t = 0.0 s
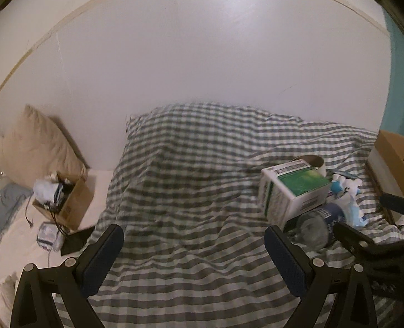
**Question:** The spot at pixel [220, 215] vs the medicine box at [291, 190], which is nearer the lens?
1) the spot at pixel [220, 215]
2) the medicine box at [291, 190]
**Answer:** 2

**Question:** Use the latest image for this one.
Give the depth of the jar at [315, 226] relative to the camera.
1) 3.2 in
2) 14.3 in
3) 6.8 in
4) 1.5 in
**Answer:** 3

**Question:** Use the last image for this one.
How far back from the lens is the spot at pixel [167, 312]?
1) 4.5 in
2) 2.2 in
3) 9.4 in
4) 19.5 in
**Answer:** 1

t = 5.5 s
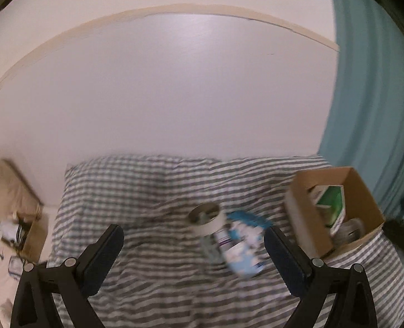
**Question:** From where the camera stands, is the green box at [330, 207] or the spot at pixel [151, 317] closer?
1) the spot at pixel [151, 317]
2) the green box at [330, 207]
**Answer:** 1

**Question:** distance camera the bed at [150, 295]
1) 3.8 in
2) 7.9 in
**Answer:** 2

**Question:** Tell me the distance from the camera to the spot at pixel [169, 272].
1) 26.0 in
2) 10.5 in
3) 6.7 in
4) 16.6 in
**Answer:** 2

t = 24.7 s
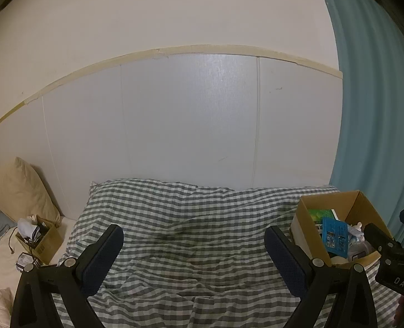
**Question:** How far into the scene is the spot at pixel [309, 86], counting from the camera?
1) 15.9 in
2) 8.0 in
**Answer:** 1

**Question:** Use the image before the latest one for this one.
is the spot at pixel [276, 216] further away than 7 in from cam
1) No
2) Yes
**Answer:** 2

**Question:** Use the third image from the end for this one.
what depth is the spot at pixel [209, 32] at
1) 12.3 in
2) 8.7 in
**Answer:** 1

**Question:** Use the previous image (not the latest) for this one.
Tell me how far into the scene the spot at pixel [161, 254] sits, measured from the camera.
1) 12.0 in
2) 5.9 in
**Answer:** 1

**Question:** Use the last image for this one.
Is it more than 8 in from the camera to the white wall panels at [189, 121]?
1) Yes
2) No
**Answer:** 1

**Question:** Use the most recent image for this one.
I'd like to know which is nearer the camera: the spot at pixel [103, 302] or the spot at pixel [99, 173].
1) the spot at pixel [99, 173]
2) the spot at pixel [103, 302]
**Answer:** 2

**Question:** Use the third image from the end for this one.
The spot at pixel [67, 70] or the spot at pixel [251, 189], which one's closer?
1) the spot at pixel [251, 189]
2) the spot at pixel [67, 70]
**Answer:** 1

